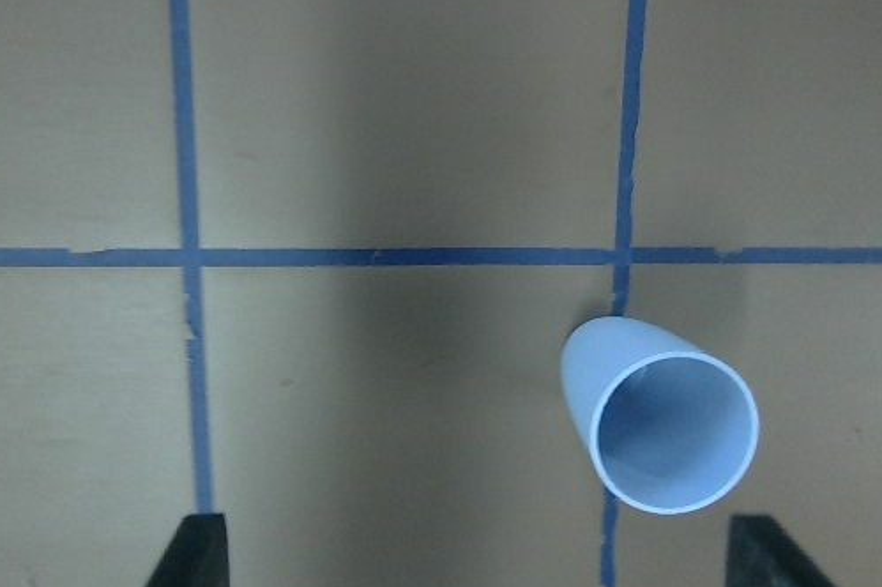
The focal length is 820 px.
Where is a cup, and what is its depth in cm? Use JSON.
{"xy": [663, 414], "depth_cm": 44.9}
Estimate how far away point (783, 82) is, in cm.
45.6
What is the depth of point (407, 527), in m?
0.486
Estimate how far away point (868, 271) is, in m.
0.480
